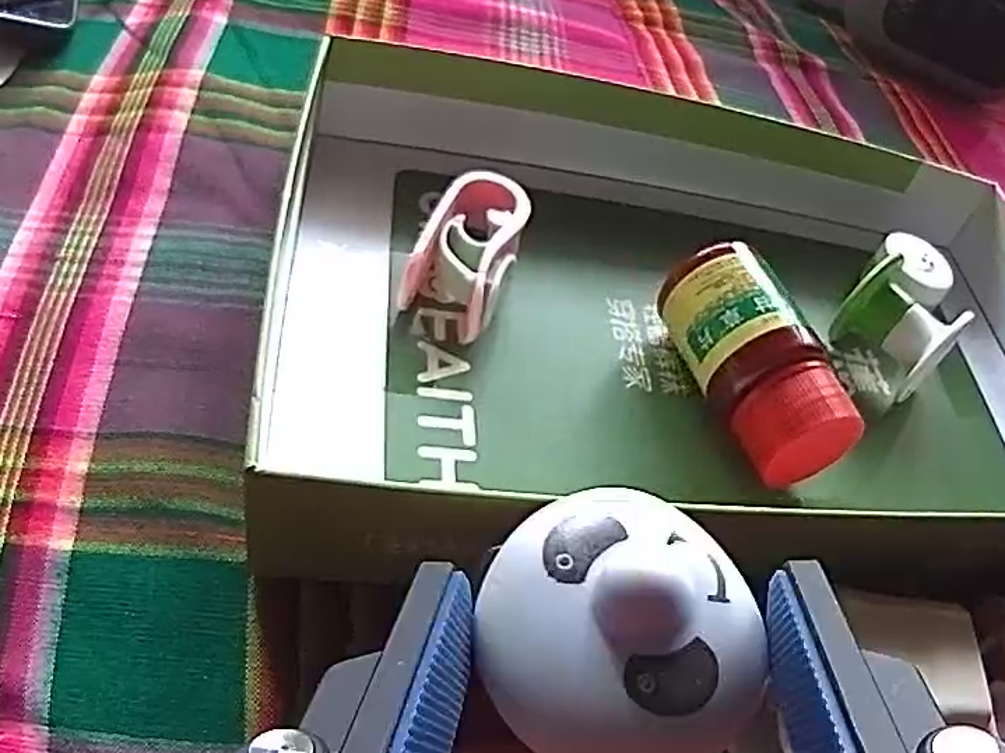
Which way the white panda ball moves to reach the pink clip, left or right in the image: left.
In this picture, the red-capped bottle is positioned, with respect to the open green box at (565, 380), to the right.
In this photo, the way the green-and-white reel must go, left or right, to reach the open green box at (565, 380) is left.
